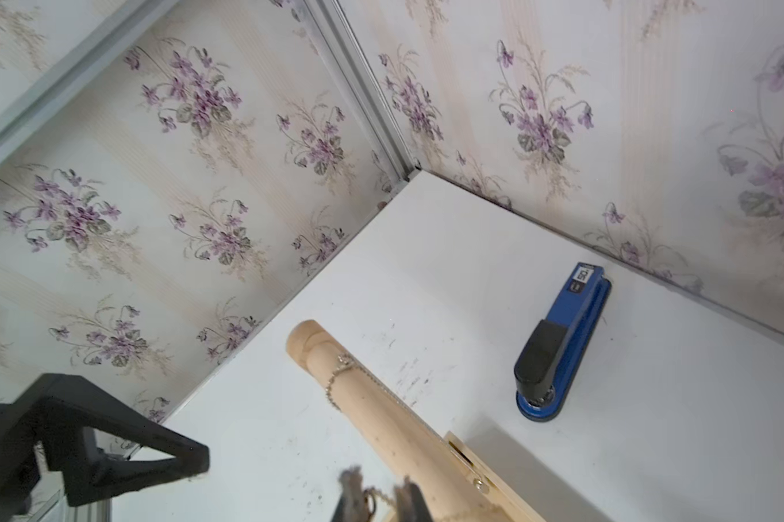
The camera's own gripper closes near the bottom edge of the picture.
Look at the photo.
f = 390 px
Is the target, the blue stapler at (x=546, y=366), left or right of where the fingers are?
right

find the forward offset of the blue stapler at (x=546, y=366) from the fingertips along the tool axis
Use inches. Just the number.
8.1

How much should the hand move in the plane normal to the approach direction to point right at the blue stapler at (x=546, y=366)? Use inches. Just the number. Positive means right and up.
[5.8, -4.7]

